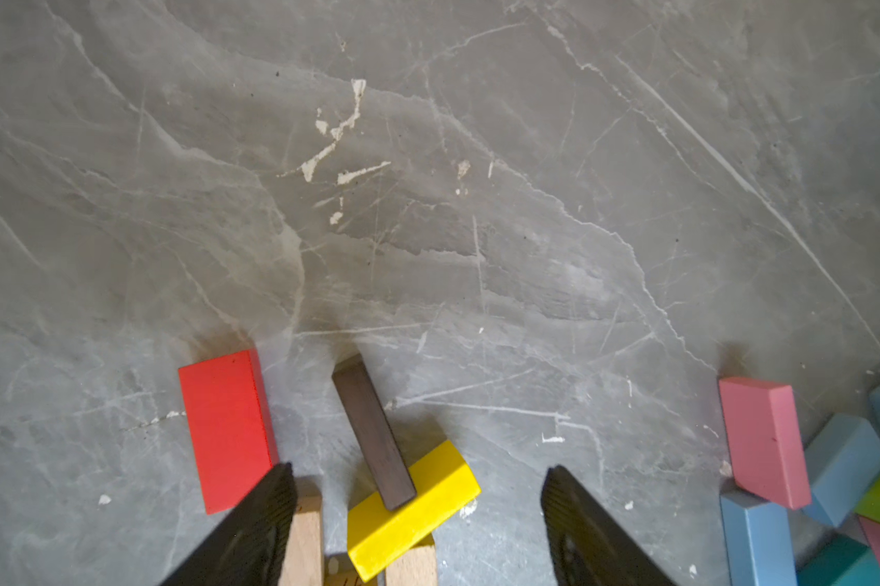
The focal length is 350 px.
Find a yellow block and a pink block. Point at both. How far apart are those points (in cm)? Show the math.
Yellow block: at (384, 534), depth ≈ 15.0 cm
Pink block: at (757, 404), depth ≈ 19.4 cm
Offset across the image ≈ 20.9 cm
Depth offset = 19.4 − 15.0 = 4.4 cm
Total distance = √(offset across the image² + depth offset²) = √(20.9² + 4.4²) = 21.4 cm
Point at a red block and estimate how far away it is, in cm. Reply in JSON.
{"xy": [228, 415], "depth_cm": 15.2}
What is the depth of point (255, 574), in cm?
7.9
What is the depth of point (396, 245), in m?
0.185
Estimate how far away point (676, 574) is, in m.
0.201
